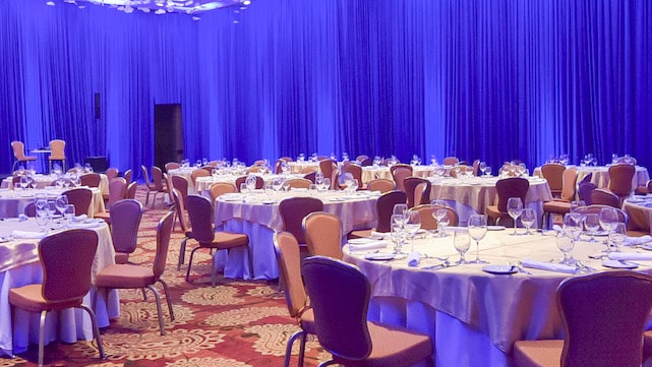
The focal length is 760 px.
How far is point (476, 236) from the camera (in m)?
4.18
